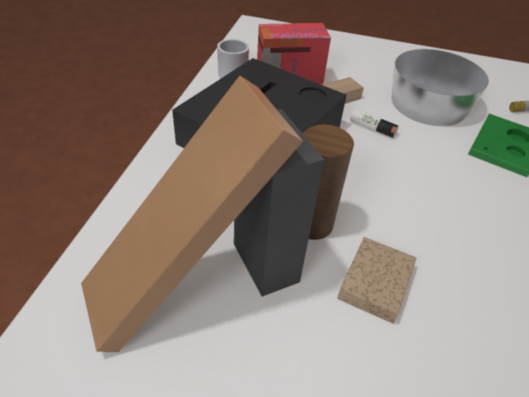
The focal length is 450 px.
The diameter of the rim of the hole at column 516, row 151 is 1.9cm.
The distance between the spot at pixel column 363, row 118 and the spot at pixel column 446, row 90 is 14.2cm.
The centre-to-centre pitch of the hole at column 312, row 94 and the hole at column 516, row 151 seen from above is 21.2cm.
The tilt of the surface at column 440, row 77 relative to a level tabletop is 78°.
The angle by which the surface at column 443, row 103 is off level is 81°.
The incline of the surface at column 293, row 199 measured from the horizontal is 90°.
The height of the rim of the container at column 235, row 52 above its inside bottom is 3.3cm.
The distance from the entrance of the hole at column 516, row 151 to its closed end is 0.5cm.
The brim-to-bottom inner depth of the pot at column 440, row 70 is 4.0cm.
